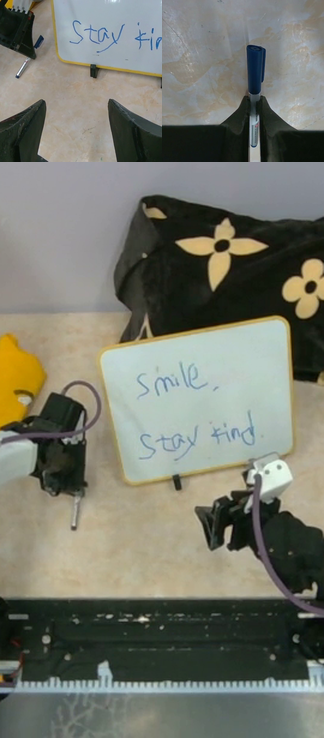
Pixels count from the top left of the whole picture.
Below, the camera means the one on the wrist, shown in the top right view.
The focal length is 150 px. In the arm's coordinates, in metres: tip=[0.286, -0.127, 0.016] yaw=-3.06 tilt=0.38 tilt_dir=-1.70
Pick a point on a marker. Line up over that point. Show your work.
Marker: pixel (255, 70)
Spot straight below the gripper: (255, 100)
Offset right in the image ≈ -0.002 m
Offset up in the image ≈ 0.044 m
Image right, in the arm's axes = (cos(yaw), sin(yaw)) = (cos(-3.06), sin(-3.06)) = (-0.997, -0.082)
Image up, in the arm's axes = (-sin(yaw), cos(yaw)) = (0.082, -0.997)
Move = offset right × image right + offset up × image up = -0.002 × (-0.997, -0.082) + 0.044 × (0.082, -0.997) = (0.006, -0.044) m
Target = tip + move = (0.286, -0.127) + (0.006, -0.044) = (0.292, -0.171) m
Distance to move = √(0.006² + (-0.044)²) = 0.044 m
Lined up before moving (within 0.02 m)? 0.044 ≥ 0.02, so no
